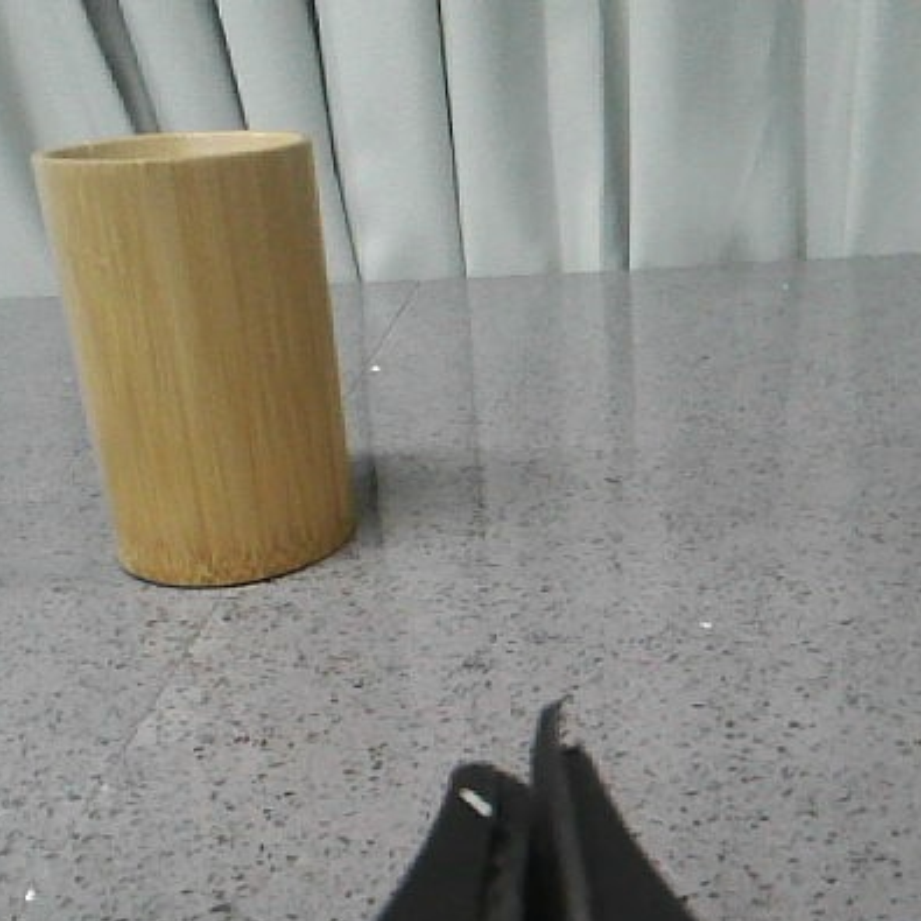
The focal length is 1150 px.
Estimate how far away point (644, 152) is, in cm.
72.1
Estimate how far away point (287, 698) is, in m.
0.303
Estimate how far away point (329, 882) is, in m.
0.238
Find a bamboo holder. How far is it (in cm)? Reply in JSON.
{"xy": [187, 238], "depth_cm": 31.9}
